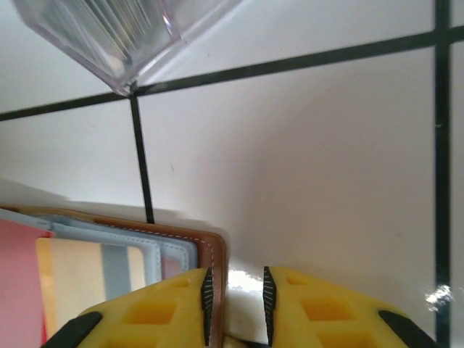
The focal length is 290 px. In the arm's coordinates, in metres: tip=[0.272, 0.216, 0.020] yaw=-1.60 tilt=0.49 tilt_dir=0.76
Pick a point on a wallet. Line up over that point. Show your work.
Wallet: at (184, 249)
Where the gripper would land: (249, 267)
Gap right in the picture ≈ -0.023 m
Gap up in the picture ≈ 0.006 m
Picture right, in the arm's axes = (cos(yaw), sin(yaw)) = (cos(-1.60), sin(-1.60)) = (-0.029, -1.000)
Picture up, in the arm's axes = (-sin(yaw), cos(yaw)) = (1.000, -0.029)
Move = gap right × picture right + gap up × picture up = -0.023 × (-0.029, -1.000) + 0.006 × (1.000, -0.029) = (0.007, 0.023) m
Goal = tip + move = (0.272, 0.216) + (0.007, 0.023) = (0.279, 0.239) m
Distance to move = √(0.007² + 0.023²) = 0.024 m
Lined up before moving (within 0.02 m)? 0.024 ≥ 0.02, so no
